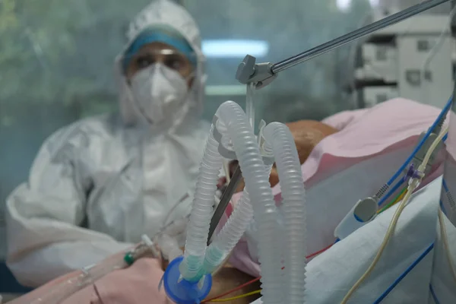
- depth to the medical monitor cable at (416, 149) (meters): 0.79
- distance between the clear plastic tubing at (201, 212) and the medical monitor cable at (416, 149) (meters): 0.29
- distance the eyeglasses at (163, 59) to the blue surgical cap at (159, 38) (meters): 0.05
